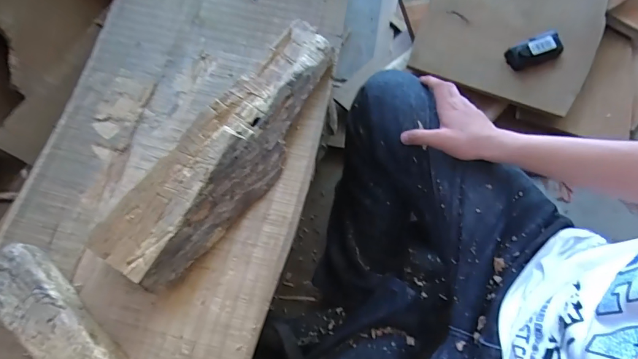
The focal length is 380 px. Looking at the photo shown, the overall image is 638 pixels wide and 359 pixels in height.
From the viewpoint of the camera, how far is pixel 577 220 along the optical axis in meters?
0.768

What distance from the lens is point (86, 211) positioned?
44.0 centimetres

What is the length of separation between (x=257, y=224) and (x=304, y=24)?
0.886 feet

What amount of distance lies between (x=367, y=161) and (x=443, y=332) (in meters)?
0.294

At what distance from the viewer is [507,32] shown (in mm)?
771

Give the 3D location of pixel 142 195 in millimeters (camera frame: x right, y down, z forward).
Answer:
(-184, 17, 396)

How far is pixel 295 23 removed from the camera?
0.509 meters

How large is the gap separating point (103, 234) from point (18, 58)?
44.7 centimetres

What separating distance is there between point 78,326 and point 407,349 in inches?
17.68

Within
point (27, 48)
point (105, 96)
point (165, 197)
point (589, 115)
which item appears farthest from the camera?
point (589, 115)

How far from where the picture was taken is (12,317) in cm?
36.0

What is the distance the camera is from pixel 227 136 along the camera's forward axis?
42.5 cm

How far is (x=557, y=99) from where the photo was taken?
2.429ft

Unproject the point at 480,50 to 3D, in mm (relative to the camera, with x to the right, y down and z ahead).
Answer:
(320, -258, 760)

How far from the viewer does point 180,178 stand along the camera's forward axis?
1.333 feet

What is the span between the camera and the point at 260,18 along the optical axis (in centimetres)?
52.9

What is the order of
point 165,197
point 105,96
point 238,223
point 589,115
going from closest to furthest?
point 165,197
point 238,223
point 105,96
point 589,115

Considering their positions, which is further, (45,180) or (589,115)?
(589,115)

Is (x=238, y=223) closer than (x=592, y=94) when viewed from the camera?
Yes

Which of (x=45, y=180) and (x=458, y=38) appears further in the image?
(x=458, y=38)

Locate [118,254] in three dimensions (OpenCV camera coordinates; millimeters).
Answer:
(-198, 75, 378)

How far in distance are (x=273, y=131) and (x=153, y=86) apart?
179 millimetres

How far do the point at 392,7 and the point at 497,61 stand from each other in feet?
0.945
